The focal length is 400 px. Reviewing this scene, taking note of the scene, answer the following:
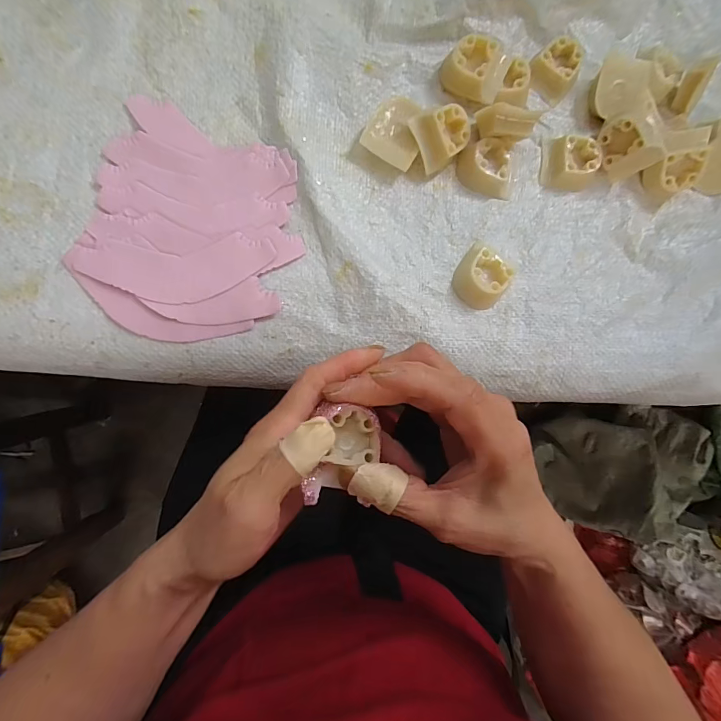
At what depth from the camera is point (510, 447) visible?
171 mm

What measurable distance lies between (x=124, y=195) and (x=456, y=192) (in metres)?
0.229

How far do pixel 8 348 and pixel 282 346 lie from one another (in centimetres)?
16.4

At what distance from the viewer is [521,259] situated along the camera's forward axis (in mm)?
301

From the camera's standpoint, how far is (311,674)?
0.232 m

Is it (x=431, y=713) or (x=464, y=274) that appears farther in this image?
(x=464, y=274)

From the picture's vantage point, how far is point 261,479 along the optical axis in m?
0.175

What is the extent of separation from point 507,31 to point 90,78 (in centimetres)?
30.5

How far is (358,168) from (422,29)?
0.401ft

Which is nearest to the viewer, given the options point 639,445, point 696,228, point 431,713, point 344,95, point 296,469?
point 296,469

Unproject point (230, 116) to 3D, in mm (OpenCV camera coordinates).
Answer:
(-90, -169, 276)

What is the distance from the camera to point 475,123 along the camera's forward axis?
299 mm

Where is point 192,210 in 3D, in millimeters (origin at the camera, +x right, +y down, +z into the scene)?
(-110, -98, 261)

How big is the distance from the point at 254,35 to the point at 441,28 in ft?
0.461

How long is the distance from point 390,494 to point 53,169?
28.7 cm

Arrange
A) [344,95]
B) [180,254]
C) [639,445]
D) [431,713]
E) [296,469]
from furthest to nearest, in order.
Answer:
[639,445] > [344,95] > [180,254] > [431,713] > [296,469]

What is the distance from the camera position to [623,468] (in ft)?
2.648

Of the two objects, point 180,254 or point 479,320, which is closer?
point 180,254

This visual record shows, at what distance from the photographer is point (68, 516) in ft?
2.354

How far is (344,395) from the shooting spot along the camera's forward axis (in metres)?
0.197

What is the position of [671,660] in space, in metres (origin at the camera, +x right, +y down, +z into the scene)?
(0.619, 0.595, 0.792)

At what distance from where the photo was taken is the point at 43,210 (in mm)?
251

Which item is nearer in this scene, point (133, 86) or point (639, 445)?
point (133, 86)
